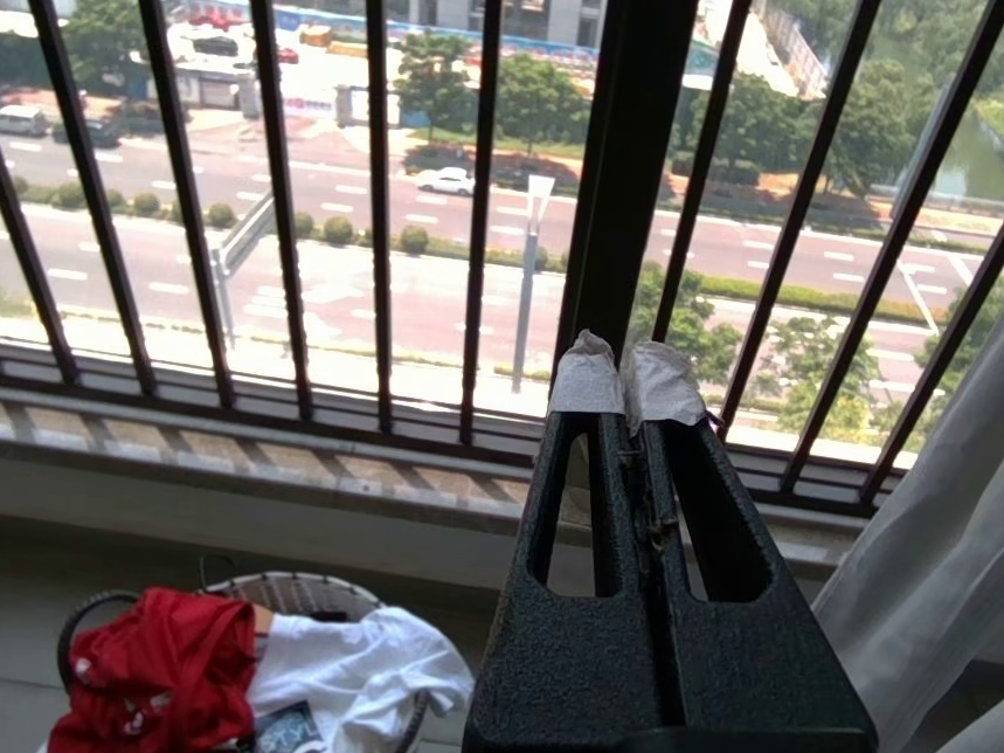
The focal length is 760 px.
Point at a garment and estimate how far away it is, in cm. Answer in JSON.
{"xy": [165, 664], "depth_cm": 74.6}
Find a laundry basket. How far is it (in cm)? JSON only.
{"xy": [305, 594], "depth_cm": 94.9}
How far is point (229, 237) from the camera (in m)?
1.020
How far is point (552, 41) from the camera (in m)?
0.829
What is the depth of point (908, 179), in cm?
87.0
